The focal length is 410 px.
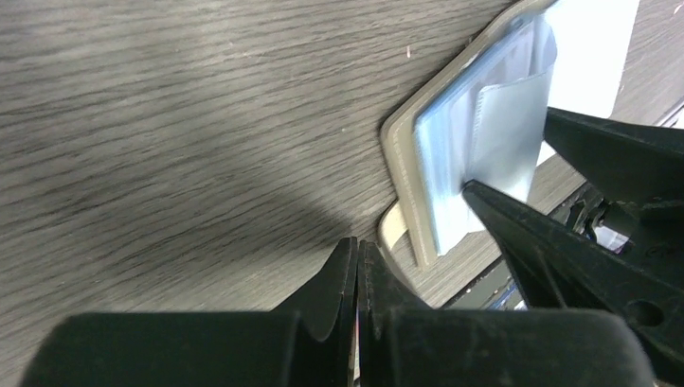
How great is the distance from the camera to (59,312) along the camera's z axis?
0.093 m

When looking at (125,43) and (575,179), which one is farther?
(575,179)

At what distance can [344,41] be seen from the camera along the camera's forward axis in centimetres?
11.1

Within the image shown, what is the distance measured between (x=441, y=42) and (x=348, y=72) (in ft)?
0.140

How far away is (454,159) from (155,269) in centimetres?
11.5

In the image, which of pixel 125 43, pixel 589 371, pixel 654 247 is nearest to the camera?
pixel 589 371

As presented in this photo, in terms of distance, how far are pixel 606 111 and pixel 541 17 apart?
152 millimetres

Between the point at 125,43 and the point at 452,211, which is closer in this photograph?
the point at 125,43

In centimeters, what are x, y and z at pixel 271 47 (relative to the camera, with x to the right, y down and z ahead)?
(-1.6, -3.4, 9.7)

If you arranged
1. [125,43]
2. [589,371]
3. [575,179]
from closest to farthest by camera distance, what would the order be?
1. [589,371]
2. [125,43]
3. [575,179]

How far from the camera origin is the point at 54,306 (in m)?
0.091

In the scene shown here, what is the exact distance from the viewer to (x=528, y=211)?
0.156 meters

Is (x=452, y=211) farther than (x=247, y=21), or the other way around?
(x=452, y=211)

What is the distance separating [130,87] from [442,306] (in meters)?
0.236

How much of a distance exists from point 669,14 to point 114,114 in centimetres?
41.0

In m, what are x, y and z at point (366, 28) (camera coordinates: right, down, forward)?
(0.007, -0.046, 0.114)

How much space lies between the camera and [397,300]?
0.087 meters

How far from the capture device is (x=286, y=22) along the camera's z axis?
97 mm

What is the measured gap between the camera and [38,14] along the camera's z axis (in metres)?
0.068

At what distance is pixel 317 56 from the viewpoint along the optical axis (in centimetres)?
10.7

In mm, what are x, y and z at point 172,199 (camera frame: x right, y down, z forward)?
(-40, 1, 99)

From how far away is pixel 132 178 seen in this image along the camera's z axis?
3.53 inches

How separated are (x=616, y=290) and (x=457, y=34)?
10.1 cm
